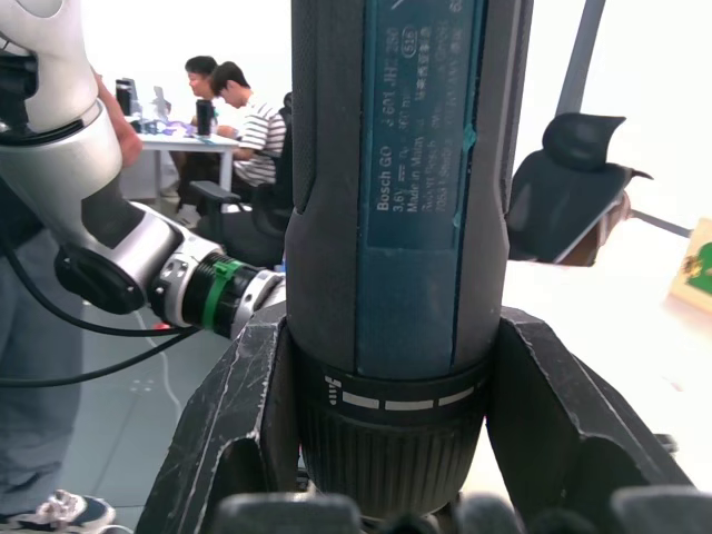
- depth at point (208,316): 0.296m
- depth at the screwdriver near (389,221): 0.063m
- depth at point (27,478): 0.840m
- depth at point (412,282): 0.065m
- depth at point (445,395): 0.073m
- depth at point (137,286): 0.288m
